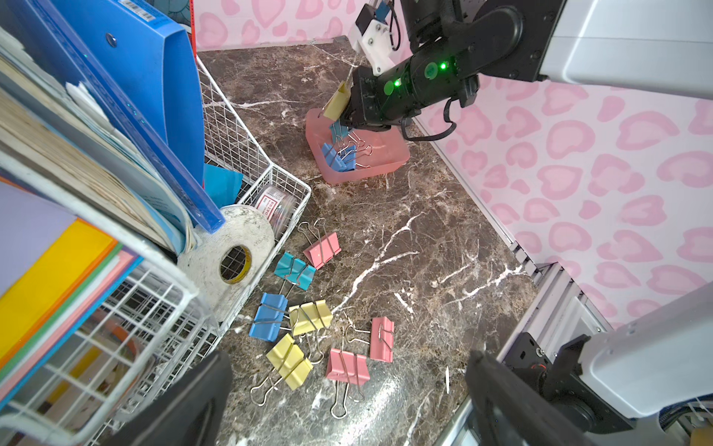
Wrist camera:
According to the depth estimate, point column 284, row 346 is 30.6 cm from the camera.
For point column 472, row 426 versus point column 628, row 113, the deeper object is point column 628, row 113.
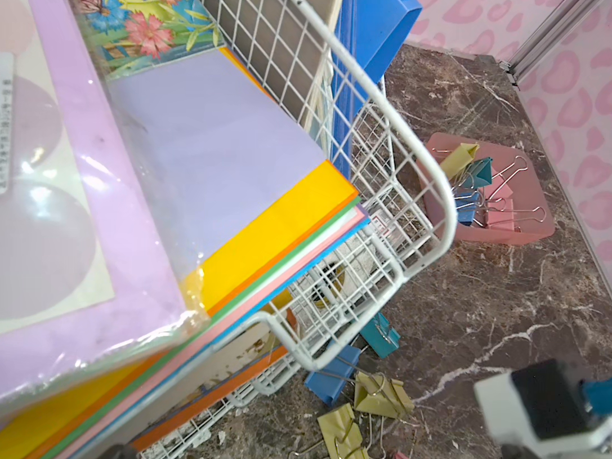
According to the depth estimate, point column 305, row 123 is 18.2 cm from the camera.
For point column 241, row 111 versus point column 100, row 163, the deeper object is point column 241, row 111.
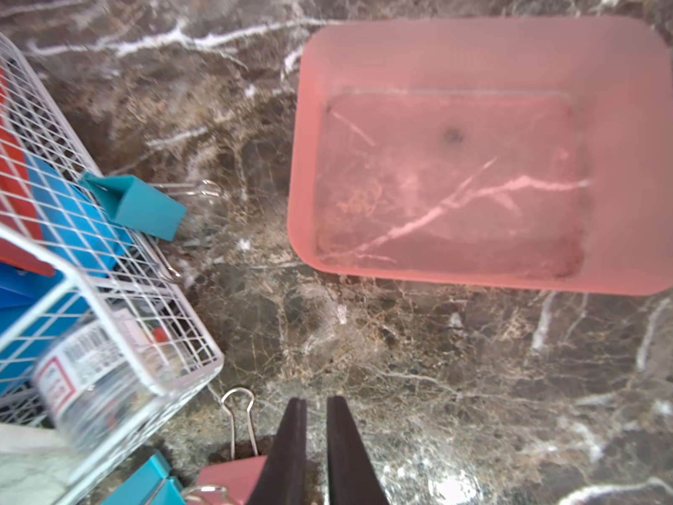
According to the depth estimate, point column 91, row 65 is 21.0 cm from the camera.
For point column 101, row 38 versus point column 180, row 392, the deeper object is point column 101, row 38.
